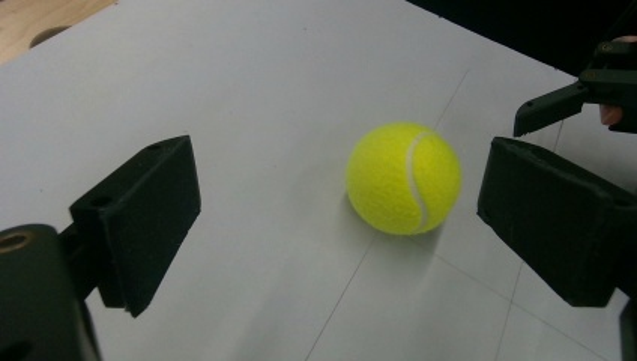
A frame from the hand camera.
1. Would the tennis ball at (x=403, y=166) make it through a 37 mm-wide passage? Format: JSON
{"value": false}
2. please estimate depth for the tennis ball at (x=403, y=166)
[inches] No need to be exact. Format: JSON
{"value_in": 7}
